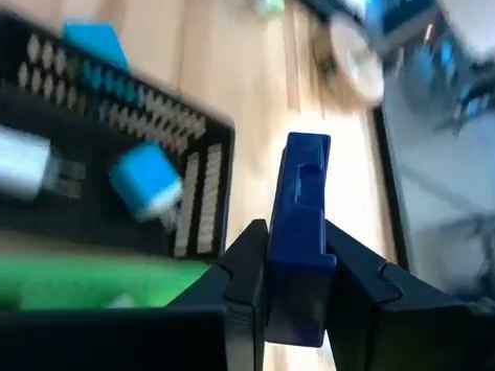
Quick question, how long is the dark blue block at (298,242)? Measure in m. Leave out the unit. 0.067
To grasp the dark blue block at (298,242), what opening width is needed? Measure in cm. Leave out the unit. 1.4
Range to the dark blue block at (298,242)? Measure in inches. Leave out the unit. 3.2
